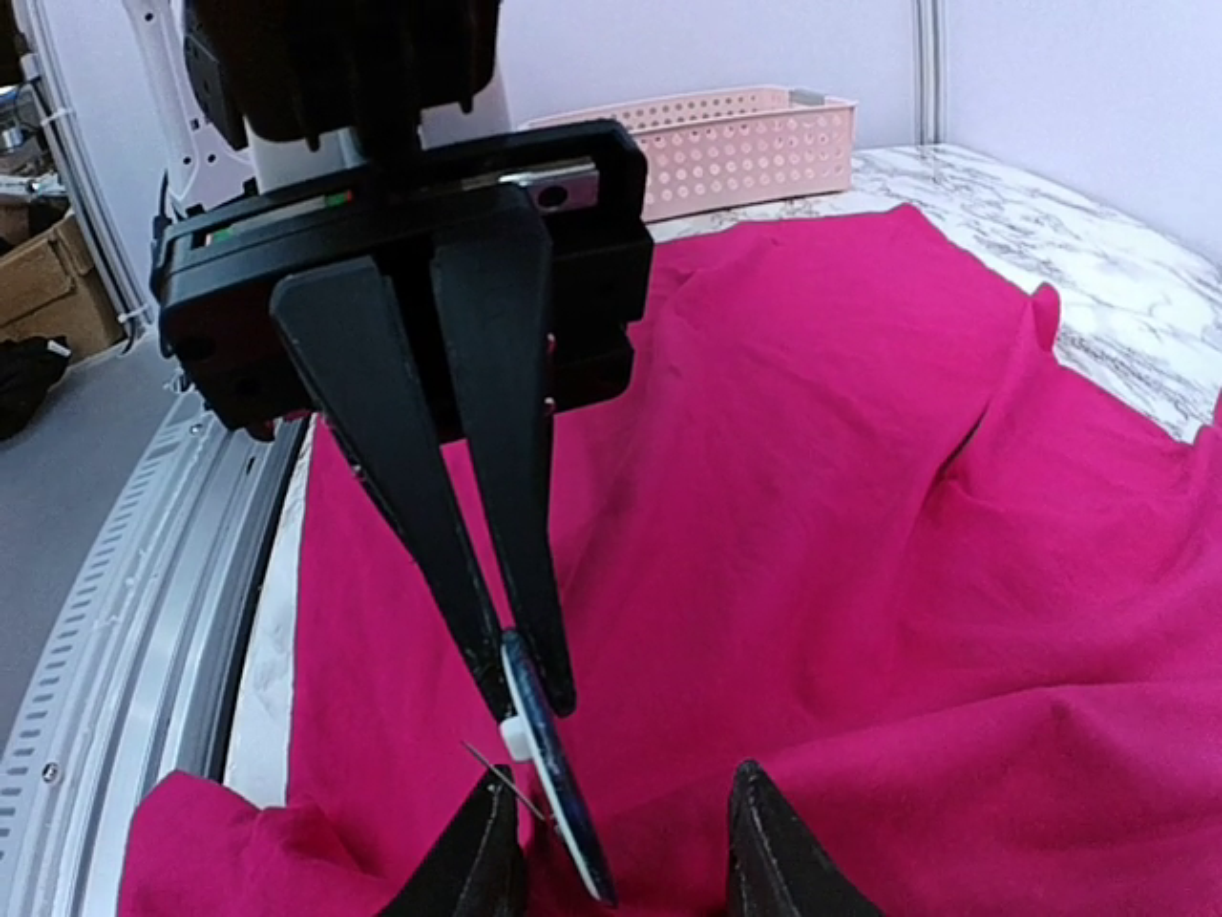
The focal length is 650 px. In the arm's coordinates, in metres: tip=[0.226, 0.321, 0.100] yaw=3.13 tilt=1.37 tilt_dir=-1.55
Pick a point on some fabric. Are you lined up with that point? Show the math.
Fabric: at (875, 558)
Going straight down, the gripper lands at: (658, 877)
Gap right in the picture ≈ 0.078 m
Gap up in the picture ≈ 0.100 m
Picture right, in the arm's axes = (cos(yaw), sin(yaw)) = (cos(3.13), sin(3.13)) = (-1.000, 0.012)
Picture up, in the arm's axes = (-sin(yaw), cos(yaw)) = (-0.012, -1.000)
Move = gap right × picture right + gap up × picture up = 0.078 × (-1.000, 0.012) + 0.100 × (-0.012, -1.000) = (-0.079, -0.099) m
New position = tip + move = (0.226, 0.321) + (-0.079, -0.099) = (0.147, 0.222) m
Length of the move = √((-0.079)² + (-0.099)²) = 0.127 m
Lined up (within 0.02 m)? 0.127 ≥ 0.02, so no
